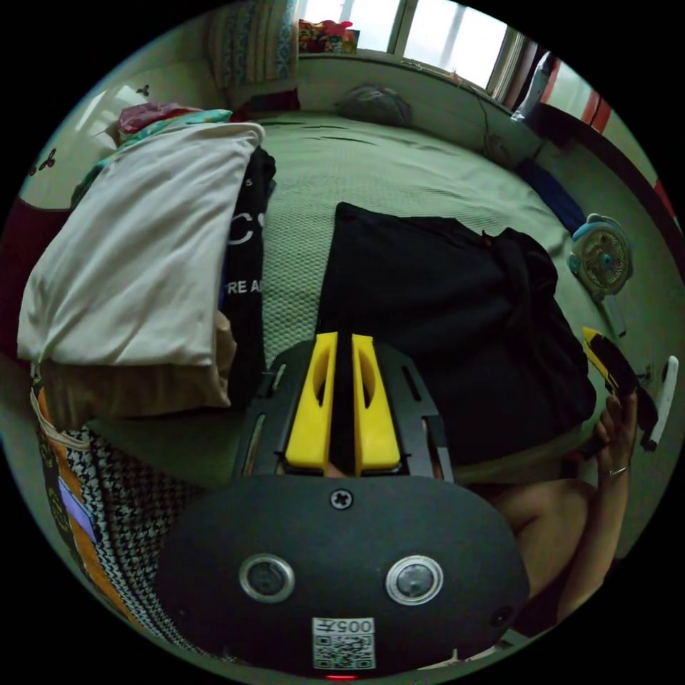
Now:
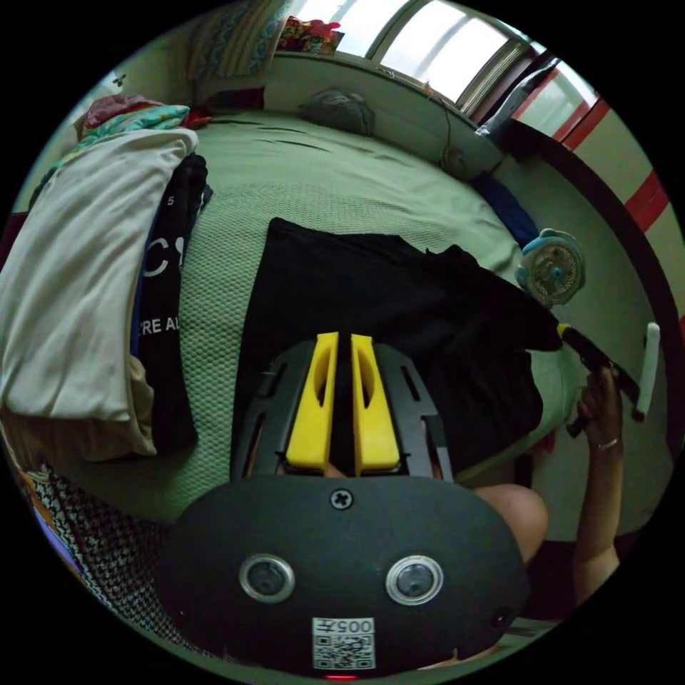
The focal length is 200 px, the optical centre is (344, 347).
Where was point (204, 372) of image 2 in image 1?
[281, 335]
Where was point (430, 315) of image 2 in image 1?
[490, 293]
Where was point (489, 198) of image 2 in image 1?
[535, 185]
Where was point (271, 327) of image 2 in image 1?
[346, 296]
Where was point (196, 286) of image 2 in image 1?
[273, 260]
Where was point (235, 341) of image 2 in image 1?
[312, 308]
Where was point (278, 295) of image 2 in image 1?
[351, 269]
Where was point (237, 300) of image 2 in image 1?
[314, 272]
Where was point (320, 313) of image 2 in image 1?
[389, 287]
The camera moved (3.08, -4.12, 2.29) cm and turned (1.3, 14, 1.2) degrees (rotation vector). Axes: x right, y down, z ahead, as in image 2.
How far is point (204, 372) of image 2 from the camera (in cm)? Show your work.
Match in image 1: (281, 335)
Lens distortion: too large to triangulate
Depth ≈ 22.3 cm
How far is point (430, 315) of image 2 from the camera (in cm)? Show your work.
Match in image 1: (490, 293)
Lens distortion: too large to triangulate
Depth ≈ 37.0 cm
